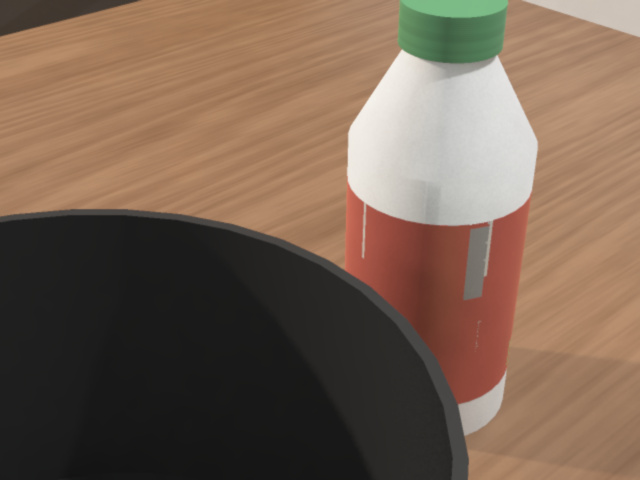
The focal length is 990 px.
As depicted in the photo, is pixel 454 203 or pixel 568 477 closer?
pixel 454 203

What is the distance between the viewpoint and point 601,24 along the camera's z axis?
0.663 m

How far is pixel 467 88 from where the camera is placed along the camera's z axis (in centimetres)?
27.5

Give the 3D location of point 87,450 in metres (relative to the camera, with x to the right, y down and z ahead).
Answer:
(-0.070, 0.064, 0.300)

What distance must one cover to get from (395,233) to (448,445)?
0.352ft

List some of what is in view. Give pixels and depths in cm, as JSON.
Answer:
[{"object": "bottle", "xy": [445, 193], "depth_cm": 27.8}]

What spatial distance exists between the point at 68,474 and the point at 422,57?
163mm

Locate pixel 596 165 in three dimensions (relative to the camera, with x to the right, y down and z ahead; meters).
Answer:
(0.137, -0.037, 0.494)

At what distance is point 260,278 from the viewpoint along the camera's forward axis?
25.6 centimetres

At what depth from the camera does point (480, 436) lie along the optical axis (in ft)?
1.085

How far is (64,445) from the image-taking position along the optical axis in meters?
0.297

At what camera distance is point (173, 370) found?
11.17 inches

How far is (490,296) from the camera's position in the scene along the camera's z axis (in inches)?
11.91

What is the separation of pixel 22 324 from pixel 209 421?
6.0 centimetres

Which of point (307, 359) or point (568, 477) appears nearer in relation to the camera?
point (307, 359)

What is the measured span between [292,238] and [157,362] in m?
0.159

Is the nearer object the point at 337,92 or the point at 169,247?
the point at 169,247

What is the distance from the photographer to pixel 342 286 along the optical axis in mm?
236
